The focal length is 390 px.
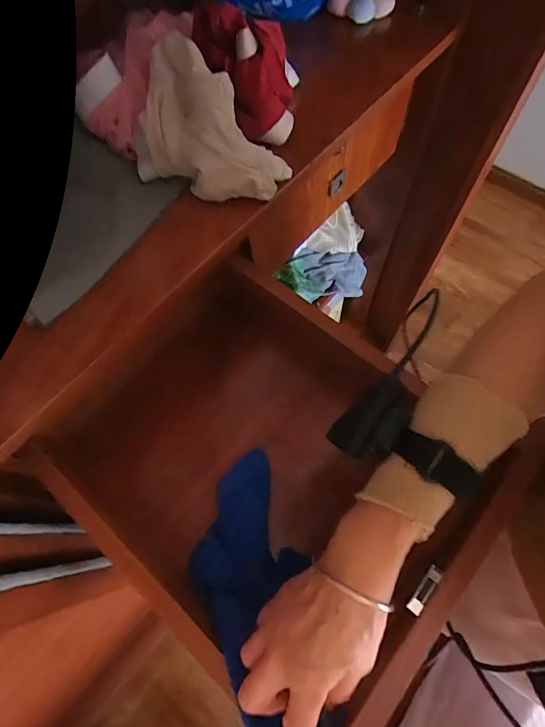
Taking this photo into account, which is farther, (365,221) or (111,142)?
(365,221)

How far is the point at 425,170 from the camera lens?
649 mm

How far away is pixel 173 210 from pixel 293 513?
0.342 meters

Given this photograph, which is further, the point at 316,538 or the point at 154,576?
the point at 316,538

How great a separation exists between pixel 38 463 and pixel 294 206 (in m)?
0.387

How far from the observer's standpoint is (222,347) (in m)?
0.489

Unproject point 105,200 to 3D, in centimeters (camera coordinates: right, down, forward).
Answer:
(-16.9, -16.5, 39.4)

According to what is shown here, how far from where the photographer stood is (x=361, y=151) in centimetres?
49.9

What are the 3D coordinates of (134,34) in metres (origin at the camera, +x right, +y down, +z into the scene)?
(-0.136, -0.325, 0.384)

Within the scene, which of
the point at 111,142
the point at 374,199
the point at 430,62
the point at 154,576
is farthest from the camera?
the point at 374,199

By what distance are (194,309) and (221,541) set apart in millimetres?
262

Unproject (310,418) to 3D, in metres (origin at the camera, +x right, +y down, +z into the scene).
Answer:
(0.048, 0.069, 0.487)

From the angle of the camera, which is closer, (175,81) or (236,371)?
(175,81)

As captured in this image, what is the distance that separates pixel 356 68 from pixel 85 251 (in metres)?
0.351

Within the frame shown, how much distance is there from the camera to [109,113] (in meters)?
0.379

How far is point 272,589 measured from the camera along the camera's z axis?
37.6 centimetres

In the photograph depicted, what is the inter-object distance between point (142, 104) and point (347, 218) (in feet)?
1.558

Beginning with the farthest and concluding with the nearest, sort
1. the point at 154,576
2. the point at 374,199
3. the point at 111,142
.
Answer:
the point at 374,199, the point at 111,142, the point at 154,576

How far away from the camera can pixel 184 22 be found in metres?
0.370

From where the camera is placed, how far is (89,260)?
1.309ft

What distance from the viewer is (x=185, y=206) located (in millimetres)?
399

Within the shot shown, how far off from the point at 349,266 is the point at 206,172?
1.701ft

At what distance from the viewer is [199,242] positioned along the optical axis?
435 mm
